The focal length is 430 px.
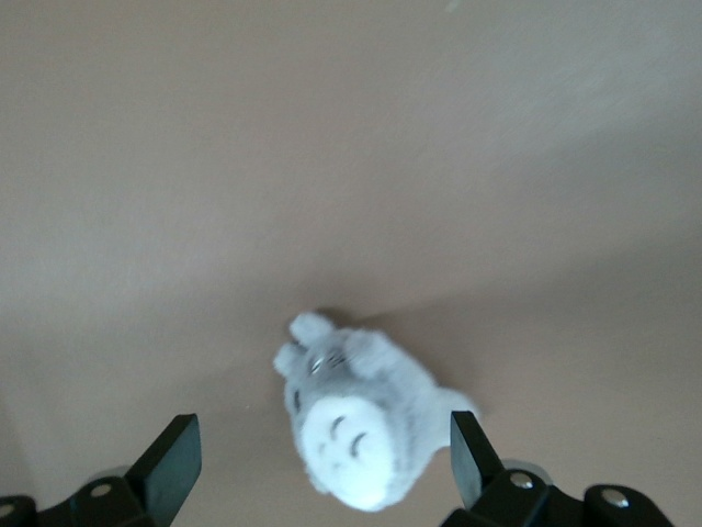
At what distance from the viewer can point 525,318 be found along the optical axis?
25.2cm

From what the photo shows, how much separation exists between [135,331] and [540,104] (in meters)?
0.28

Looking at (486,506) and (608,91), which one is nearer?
(486,506)

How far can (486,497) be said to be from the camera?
98 mm

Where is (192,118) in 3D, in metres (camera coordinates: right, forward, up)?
(-0.097, 0.255, 0.089)

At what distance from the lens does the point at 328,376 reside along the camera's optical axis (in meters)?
0.23

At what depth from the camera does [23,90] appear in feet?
0.86

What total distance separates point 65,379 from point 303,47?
0.869 ft

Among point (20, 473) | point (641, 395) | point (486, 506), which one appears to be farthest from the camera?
point (20, 473)

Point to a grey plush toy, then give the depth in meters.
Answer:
(352, 422), 0.210 meters

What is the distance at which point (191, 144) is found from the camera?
25.7cm

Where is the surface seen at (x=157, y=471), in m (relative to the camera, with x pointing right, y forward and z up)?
(-0.054, 0.117, -0.057)

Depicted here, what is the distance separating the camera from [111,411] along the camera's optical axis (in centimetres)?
28.3

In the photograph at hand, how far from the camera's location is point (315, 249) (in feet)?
0.85

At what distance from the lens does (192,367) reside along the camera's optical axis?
274mm

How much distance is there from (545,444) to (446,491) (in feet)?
0.23

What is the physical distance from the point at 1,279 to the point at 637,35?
0.41 metres

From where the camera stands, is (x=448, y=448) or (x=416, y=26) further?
(x=448, y=448)
